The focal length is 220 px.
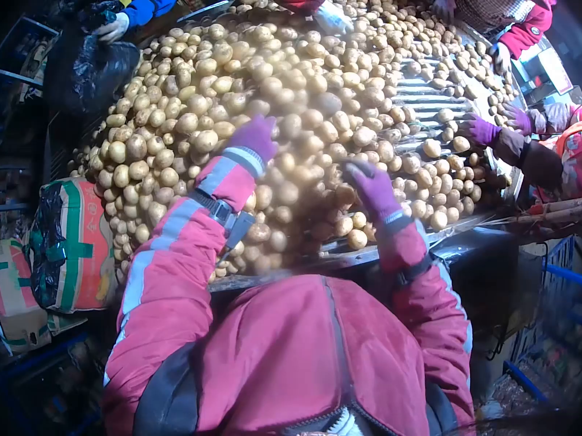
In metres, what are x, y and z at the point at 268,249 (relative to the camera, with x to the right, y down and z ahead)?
(-0.054, 0.074, 0.529)

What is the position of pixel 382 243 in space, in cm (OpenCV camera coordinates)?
(15.7, 4.4, 36.3)

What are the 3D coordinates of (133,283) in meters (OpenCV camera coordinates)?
(-0.191, 0.078, 0.213)

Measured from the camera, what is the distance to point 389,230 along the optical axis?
0.347 meters

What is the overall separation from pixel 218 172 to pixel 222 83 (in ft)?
1.031

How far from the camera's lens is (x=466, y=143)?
1.620ft

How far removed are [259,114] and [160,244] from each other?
1.091 ft

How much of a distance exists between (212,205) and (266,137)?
186 millimetres

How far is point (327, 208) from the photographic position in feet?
1.681

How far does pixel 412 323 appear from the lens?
285 mm

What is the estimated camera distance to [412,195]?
505 millimetres

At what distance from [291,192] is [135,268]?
0.355m

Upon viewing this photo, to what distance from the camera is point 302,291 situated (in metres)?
0.298

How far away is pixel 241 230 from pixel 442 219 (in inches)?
19.13

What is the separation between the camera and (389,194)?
35.7 centimetres

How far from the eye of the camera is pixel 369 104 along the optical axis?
0.510m

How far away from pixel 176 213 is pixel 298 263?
32.7cm

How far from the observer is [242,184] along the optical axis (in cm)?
36.3
